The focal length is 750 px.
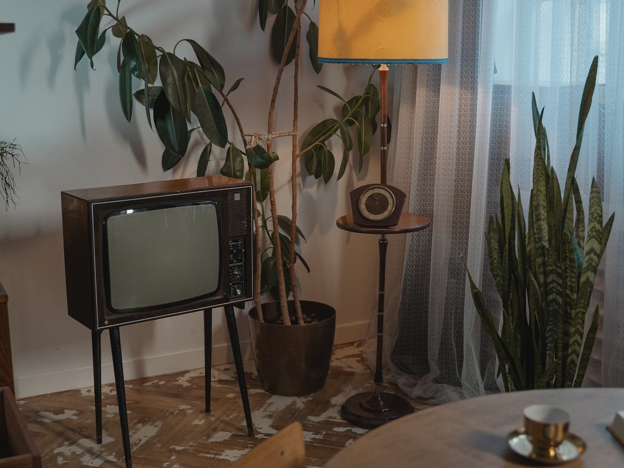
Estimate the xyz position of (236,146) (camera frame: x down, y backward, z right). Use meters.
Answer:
(-0.35, -2.96, -0.30)

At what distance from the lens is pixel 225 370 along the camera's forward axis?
3.05 meters

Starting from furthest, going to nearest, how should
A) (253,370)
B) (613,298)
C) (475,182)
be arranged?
(253,370) → (475,182) → (613,298)

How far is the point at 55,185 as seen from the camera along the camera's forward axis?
2.69 meters

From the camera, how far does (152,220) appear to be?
7.20 ft

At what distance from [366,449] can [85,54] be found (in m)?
2.08

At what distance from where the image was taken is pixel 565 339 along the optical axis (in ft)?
6.13

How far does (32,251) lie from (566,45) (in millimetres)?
1931

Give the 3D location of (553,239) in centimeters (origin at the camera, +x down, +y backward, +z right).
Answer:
(1, -185, 60)

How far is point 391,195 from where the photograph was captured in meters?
2.42

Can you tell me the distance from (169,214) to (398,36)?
2.81 ft

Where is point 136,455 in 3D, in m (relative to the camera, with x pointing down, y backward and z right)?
(0.70, -2.36, -0.55)

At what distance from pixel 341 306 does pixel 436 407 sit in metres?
2.20

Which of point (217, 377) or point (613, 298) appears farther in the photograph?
point (217, 377)

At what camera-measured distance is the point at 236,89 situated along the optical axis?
114 inches

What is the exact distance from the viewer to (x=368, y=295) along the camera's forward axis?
339 centimetres

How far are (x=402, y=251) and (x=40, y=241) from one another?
53.0 inches

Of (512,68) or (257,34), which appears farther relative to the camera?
(257,34)

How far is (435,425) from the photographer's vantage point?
3.49ft

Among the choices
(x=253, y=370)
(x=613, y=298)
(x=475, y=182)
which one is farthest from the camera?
(x=253, y=370)

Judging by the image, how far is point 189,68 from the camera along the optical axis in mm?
2395

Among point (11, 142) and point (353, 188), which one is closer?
point (11, 142)

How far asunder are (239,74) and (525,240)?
143 cm
